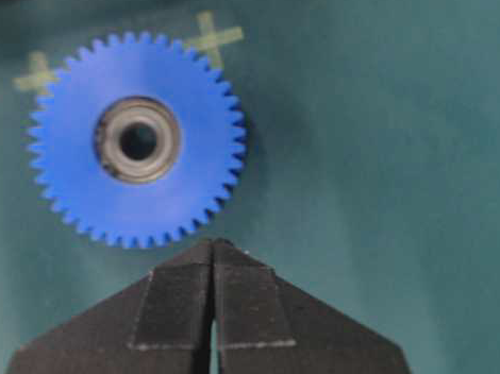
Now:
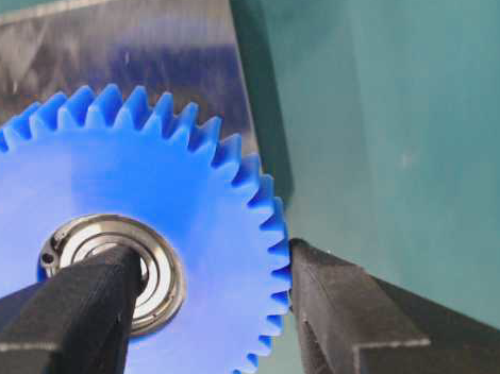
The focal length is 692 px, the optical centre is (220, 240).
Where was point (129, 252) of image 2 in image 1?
moved
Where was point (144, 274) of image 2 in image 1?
moved
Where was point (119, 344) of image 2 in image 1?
on the gripper
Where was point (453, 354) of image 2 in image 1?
on the gripper
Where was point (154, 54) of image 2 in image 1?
out of view
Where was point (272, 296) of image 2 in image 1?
moved
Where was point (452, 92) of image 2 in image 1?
out of view
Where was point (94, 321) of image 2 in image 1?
on the gripper
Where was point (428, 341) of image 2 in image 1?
on the gripper
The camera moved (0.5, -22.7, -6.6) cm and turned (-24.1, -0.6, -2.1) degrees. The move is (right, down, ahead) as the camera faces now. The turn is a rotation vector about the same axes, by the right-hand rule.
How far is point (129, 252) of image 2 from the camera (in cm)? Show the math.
Same point in image 1: it moved, so can't triangulate
Estimated depth ≈ 14.2 cm
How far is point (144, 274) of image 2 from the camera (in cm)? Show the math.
Same point in image 1: it moved, so can't triangulate
Estimated depth ≈ 15.8 cm
